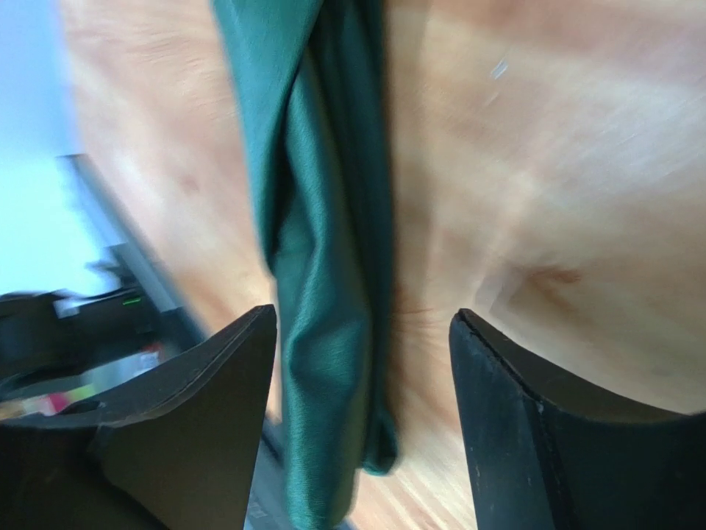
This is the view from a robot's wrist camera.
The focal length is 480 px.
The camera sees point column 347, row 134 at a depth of 17.3 centimetres.
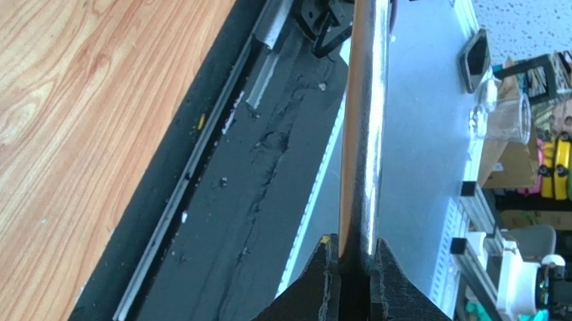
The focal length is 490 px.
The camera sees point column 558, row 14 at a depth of 232.3 centimetres.
